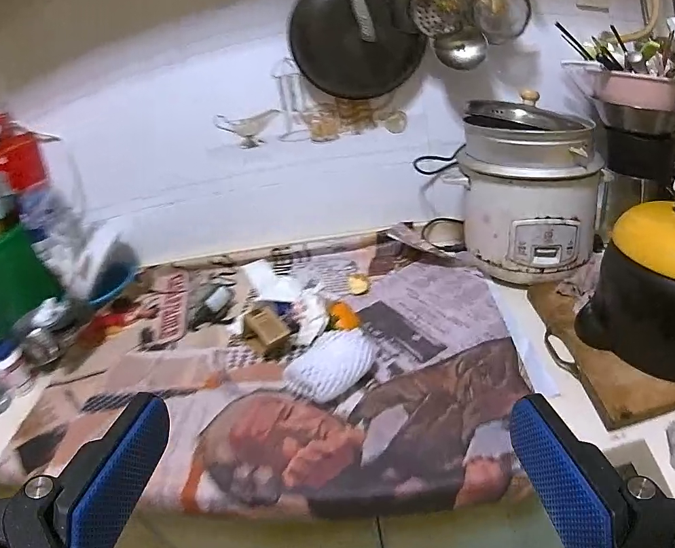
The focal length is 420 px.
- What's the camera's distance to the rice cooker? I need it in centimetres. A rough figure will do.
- about 57 cm
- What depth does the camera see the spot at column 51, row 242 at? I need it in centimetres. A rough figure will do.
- about 69 cm
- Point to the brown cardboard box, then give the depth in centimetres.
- column 267, row 329, 58 cm
